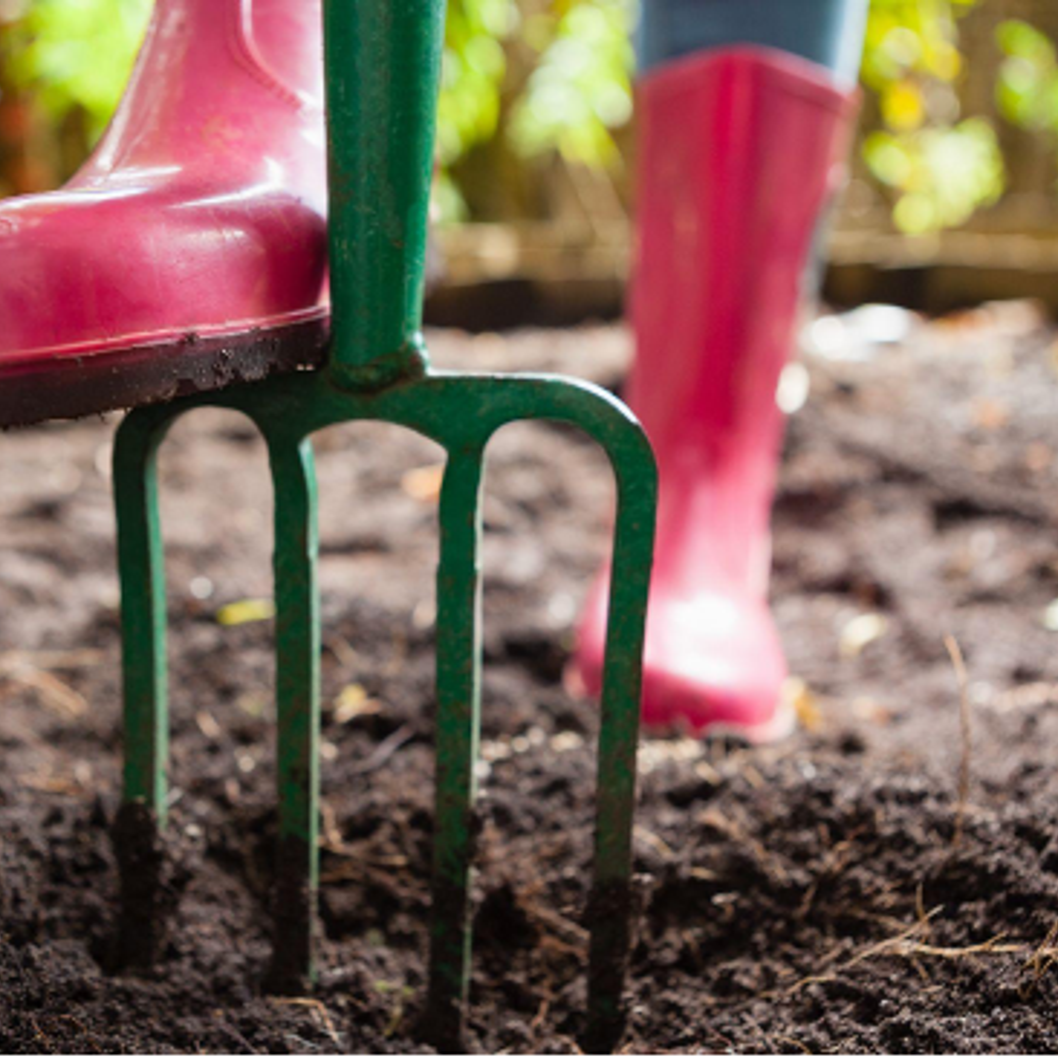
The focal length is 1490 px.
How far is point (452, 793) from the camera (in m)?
0.585
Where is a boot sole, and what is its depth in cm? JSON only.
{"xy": [99, 380], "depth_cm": 50.3}
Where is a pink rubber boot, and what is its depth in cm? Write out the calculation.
Position in the image: (718, 368)
Endpoints: (695, 732), (741, 50)
Size in the image = √((741 − 695)² + (732 − 50)²) = 684 px
Real size ≈ 36.9 cm
Distance = focal length × real size / size in the image = 1490 × 36.9 / 684 = 80.4 cm
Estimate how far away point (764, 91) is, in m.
0.773
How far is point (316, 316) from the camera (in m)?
0.574
